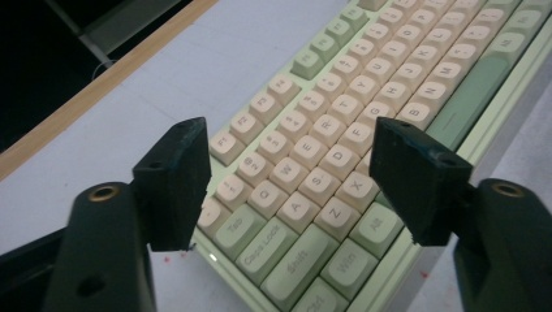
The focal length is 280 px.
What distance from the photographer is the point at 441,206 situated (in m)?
0.081

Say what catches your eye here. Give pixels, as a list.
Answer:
- white table [162,85]
- keyboard [339,130]
